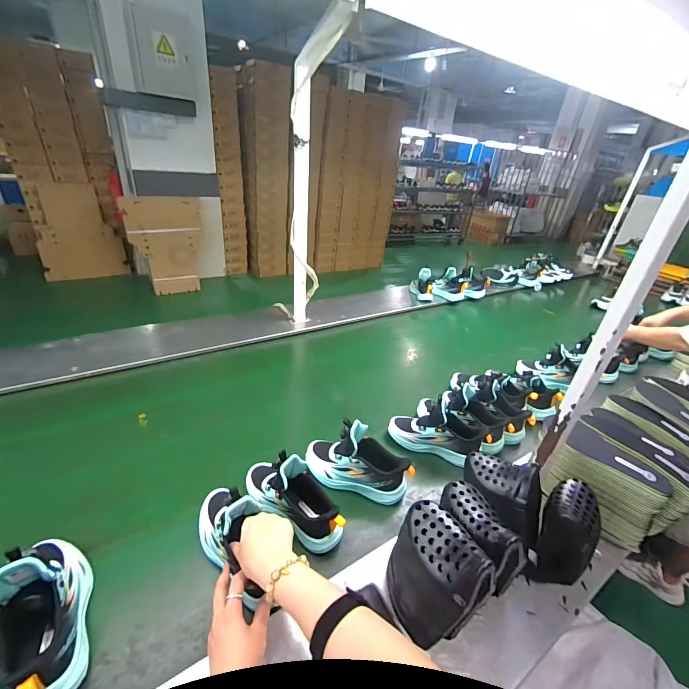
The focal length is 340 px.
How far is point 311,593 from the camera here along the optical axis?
406 mm

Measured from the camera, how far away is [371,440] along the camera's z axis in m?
0.691

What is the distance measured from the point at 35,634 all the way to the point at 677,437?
1.221 m

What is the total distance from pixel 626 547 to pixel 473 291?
118.5cm

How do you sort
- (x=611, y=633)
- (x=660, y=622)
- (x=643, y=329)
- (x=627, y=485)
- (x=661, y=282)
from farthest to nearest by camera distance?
(x=661, y=282) → (x=660, y=622) → (x=643, y=329) → (x=611, y=633) → (x=627, y=485)

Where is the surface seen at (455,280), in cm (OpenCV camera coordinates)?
(53.2, -30.7, 163.6)

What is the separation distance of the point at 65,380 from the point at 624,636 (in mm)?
1456

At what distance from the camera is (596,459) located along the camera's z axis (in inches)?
24.21

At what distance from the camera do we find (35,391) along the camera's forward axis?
83.7cm

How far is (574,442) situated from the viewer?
63.1 centimetres

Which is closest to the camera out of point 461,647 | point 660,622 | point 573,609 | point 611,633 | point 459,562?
point 459,562

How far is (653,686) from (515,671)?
19.62 inches

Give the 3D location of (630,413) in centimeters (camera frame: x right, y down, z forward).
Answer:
(71.3, 17.2, 85.0)

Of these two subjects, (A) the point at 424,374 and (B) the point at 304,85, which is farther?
(A) the point at 424,374

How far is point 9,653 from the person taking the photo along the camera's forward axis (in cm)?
40.4

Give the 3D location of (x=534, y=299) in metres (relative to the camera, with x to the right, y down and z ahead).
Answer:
(1.050, -0.250, 1.880)

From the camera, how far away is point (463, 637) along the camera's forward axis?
1.556ft

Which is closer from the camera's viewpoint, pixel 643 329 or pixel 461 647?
pixel 461 647

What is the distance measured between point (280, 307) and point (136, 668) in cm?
106.2

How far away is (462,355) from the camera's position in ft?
4.137

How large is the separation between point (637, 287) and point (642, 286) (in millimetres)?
11

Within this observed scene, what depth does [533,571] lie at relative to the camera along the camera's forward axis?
0.570 m

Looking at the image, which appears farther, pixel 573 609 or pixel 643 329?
pixel 643 329
